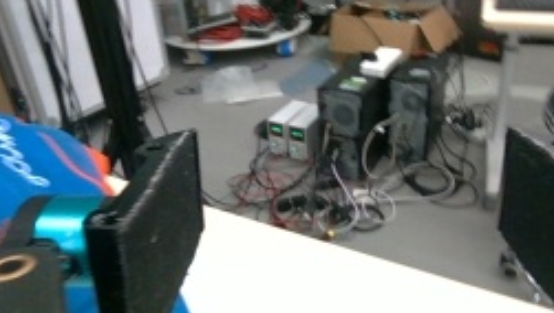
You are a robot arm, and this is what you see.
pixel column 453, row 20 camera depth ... 268 cm
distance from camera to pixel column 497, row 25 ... 119 cm
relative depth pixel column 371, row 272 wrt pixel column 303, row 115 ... -142 cm
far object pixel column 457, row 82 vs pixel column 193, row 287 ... pixel column 457, row 82
